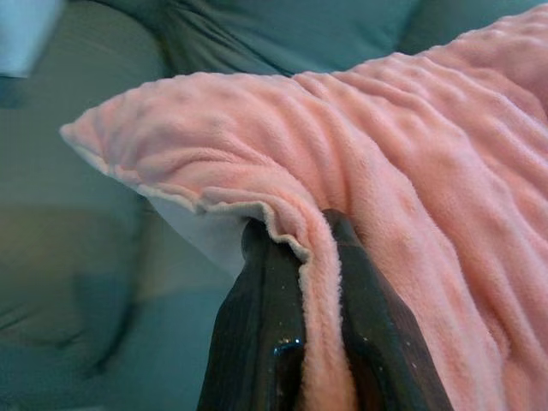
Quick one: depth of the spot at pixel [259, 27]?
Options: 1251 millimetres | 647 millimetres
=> 647 millimetres
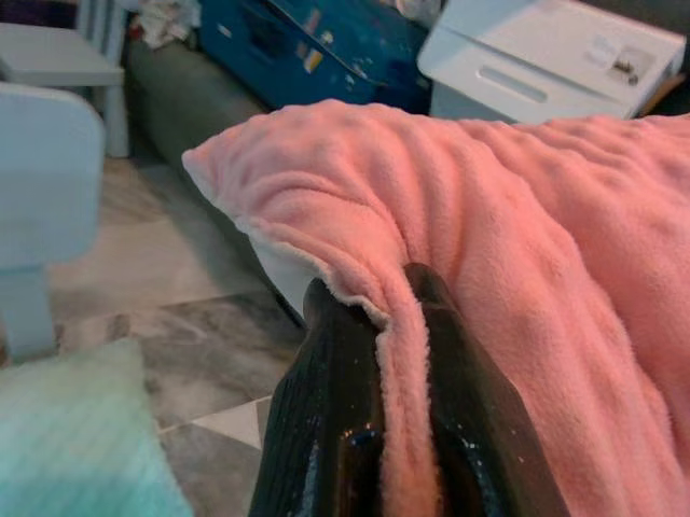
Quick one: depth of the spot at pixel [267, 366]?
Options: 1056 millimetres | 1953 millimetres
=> 1056 millimetres
